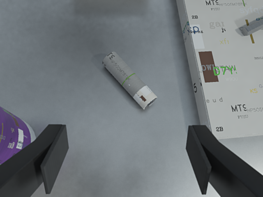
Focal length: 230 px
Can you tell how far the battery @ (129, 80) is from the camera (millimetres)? 226 millimetres.
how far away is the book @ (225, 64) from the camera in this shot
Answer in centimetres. 23.7 centimetres.
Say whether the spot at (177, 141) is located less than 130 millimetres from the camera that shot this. Nope.
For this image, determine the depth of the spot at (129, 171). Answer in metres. 0.216 metres.
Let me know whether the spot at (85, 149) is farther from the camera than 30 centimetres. Nope.
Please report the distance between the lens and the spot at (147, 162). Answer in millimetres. 220 millimetres.
